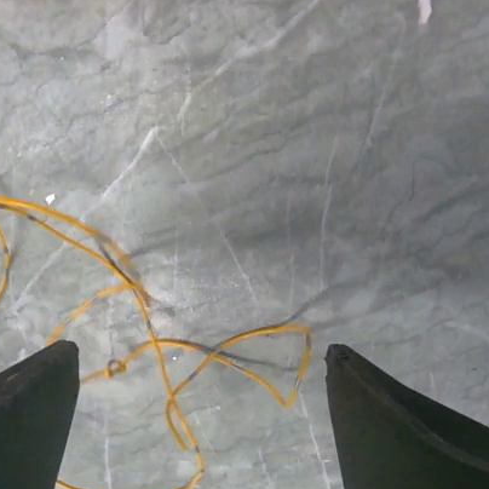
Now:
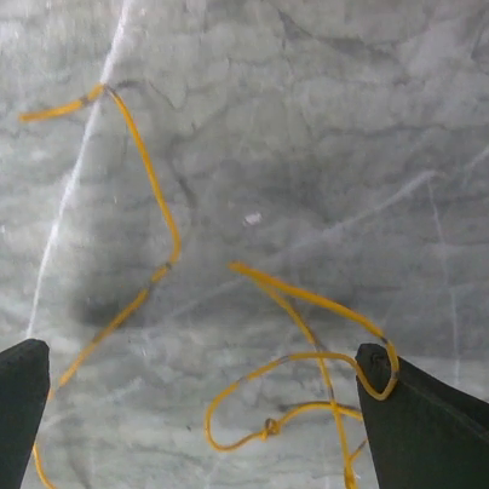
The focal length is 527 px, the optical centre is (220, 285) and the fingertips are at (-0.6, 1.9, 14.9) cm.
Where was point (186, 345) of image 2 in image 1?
[44, 313]
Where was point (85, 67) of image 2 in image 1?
out of view
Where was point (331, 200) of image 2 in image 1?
[96, 169]
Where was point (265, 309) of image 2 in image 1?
[88, 269]
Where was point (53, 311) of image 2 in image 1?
out of view
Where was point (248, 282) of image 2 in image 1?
[67, 249]
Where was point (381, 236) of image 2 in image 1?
[143, 188]
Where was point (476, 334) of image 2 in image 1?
[251, 253]
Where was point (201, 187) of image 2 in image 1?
[9, 183]
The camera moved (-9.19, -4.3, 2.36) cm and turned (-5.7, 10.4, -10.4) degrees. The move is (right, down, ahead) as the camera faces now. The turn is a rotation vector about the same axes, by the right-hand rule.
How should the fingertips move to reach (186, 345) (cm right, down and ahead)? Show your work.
In image 1: (44, 313)
Lens distortion: small
Corrected for the turn = (44, 313) rotated by (5.7, -10.4, 10.4) degrees = (-68, 217)
Shift in x = -68 − 186 = -254 px
Pixels from centre = -68 − 220 = -288 px
Depth = (focal length × move right − pixels from centre × move ahead) / shift = (527 × (-9.19) − (-288) × 2.36) / (-254) = (-4843.13 − (-679.68)) / (-254) = -4163.45 / (-254) = 16.4 cm
Right of the camera = (x − centre x) × depth / focal length = (186 − 220) × 16.4 / 527 = -1.1 cm
Down from the camera = (y − centre y) × depth / focal length = (345 − 285) × 16.4 / 527 = 1.9 cm
From the fingertips = (right, down, depth) − fingertips = (-1.1, 1.9, 16.4) − (-0.6, 1.9, 14.9) = (-0.5, 0.0, 1.5) cm
If I closed now, would that point be between the fingertips? maybe
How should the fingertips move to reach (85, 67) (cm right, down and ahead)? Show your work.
In image 1: out of view, so can't triangulate
Estimated depth ≈ 12.9 cm
Right of the camera = (x − centre x) × depth / focal length = (85 − 220) × 12.9 / 527 = -3.3 cm
Down from the camera = (y − centre y) × depth / focal length = (67 − 285) × 12.9 / 527 = -5.3 cm
From the fingertips = (right, down, depth) − fingertips = (-3.3, -5.3, 12.9) − (-0.6, 1.9, 14.9) = (-2.7, -7.2, -2.0) cm
If I closed now, would that point be between the fingertips? no
